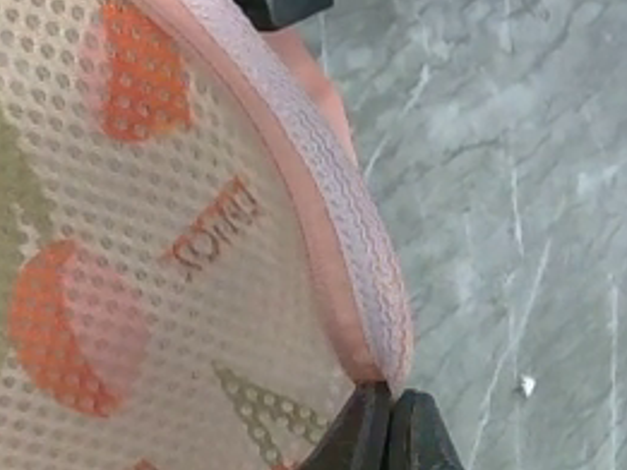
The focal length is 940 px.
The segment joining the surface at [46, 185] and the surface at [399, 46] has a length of 5.9 inches.
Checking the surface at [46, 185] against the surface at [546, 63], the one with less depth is the surface at [46, 185].
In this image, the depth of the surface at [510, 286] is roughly 13.1 inches.
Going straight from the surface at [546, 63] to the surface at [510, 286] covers 3.2 inches.
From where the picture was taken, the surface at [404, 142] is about 12.2 inches away.
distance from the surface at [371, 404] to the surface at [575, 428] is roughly 9.5 inches
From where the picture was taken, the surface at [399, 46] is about 12.2 inches away.
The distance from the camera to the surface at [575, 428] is 13.8 inches.
